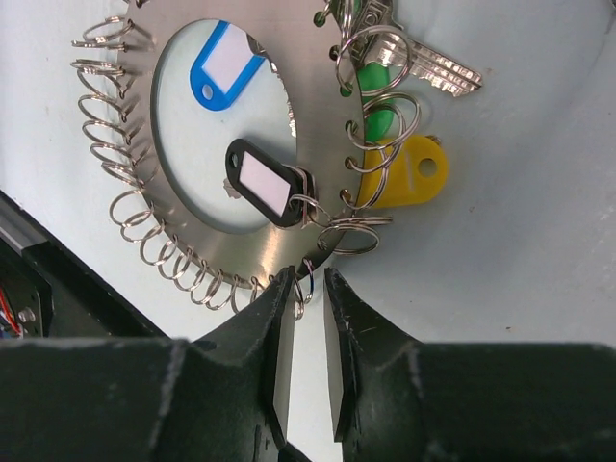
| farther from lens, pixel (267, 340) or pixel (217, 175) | pixel (217, 175) |
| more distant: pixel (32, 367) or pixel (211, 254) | pixel (211, 254) |
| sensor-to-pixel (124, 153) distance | 197 millimeters |
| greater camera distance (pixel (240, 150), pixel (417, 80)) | pixel (240, 150) |
